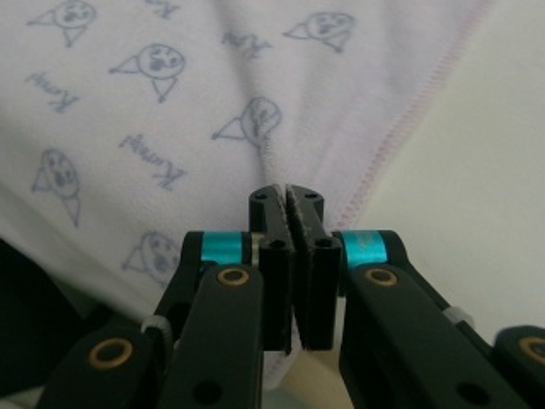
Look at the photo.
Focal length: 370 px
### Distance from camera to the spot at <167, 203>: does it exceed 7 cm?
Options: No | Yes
Yes

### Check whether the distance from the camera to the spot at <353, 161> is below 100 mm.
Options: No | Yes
No

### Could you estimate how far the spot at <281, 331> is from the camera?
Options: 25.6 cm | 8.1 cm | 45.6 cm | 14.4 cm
8.1 cm

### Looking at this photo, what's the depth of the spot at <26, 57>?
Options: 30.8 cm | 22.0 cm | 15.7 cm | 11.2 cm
15.7 cm

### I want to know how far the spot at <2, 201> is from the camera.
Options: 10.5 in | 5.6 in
5.6 in

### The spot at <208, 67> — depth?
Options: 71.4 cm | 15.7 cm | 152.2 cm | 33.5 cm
15.7 cm

